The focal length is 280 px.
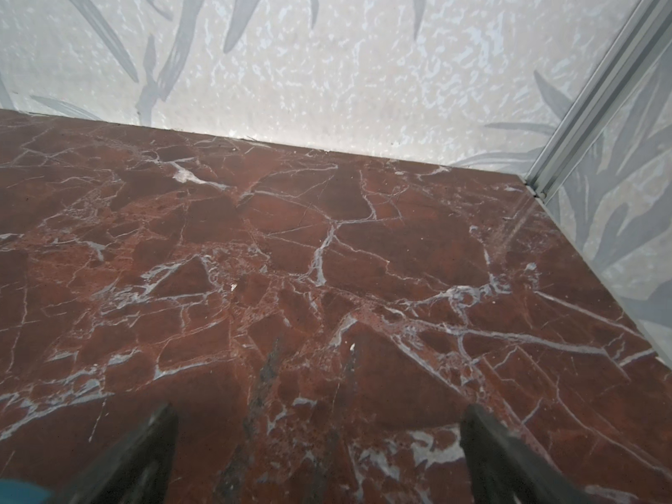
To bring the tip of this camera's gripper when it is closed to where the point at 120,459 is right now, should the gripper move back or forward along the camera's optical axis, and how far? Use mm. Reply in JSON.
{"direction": "back", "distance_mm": 29}

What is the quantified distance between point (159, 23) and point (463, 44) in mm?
378

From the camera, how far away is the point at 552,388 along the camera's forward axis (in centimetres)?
20.9

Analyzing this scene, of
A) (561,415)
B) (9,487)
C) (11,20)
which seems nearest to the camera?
(9,487)

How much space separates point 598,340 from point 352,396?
0.696ft

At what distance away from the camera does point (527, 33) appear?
359mm

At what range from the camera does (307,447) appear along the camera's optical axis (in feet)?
0.519

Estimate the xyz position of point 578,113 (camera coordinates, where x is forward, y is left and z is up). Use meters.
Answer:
(0.400, -0.316, 0.171)

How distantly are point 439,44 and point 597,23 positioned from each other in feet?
0.569

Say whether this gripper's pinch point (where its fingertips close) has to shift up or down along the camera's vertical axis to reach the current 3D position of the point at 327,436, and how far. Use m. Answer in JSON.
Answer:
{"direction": "down", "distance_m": 0.049}

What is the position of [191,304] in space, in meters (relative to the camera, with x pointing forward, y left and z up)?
(0.205, 0.109, -0.037)

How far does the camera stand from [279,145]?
1.276 feet

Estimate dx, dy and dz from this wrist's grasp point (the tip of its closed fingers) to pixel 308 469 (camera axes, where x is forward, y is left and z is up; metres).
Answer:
(0.058, 0.007, -0.059)

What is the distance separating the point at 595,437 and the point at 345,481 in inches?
6.42

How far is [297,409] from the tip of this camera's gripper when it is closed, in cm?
8.7

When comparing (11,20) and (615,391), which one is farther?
(11,20)

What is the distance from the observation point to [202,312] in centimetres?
20.3

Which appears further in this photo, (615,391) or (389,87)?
(389,87)

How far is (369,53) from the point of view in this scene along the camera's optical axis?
0.366m

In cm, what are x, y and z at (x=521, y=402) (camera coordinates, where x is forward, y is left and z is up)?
(19.8, -12.2, -9.4)

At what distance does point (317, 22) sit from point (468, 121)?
24.0 cm

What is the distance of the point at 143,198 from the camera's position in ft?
0.911

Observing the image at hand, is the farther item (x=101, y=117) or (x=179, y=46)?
(x=101, y=117)

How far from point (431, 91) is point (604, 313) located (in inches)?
11.94

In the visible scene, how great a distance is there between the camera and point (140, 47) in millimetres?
353

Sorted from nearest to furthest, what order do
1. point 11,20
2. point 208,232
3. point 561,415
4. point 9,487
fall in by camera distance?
point 9,487 < point 561,415 < point 208,232 < point 11,20

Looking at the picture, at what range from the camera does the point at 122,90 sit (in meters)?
0.383
